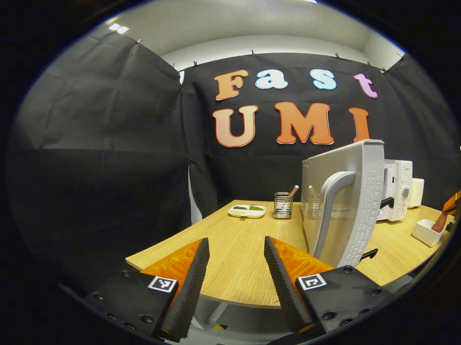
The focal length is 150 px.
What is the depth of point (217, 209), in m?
1.186
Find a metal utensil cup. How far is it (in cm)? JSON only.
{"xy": [282, 205], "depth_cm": 58.9}
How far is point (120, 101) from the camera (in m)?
0.562
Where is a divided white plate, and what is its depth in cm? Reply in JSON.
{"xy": [247, 210], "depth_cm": 66.5}
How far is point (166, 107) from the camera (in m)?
0.902
